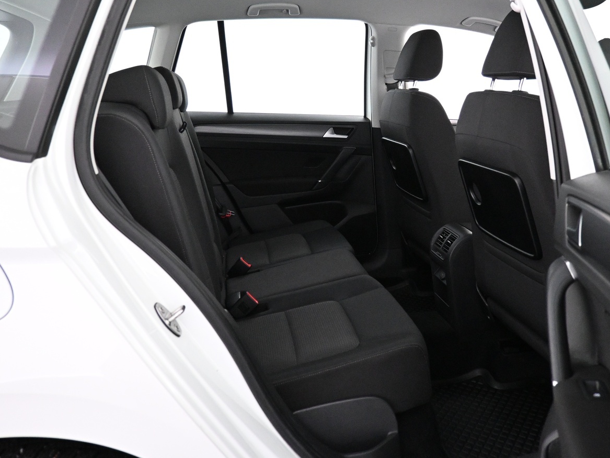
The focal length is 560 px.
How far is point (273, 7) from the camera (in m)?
2.179
